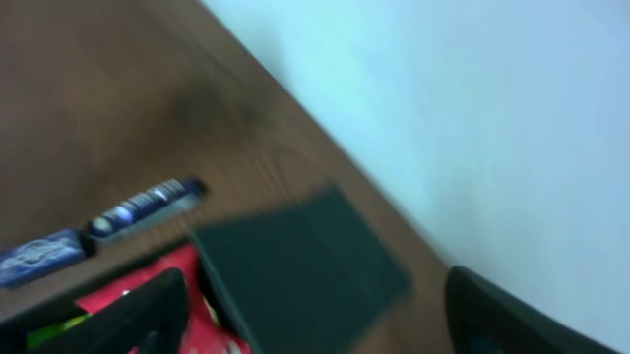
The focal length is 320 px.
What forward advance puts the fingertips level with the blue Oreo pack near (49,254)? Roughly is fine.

Approximately 22 cm.

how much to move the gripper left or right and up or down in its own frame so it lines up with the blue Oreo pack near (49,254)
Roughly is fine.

Shift 30 cm left and 16 cm down.

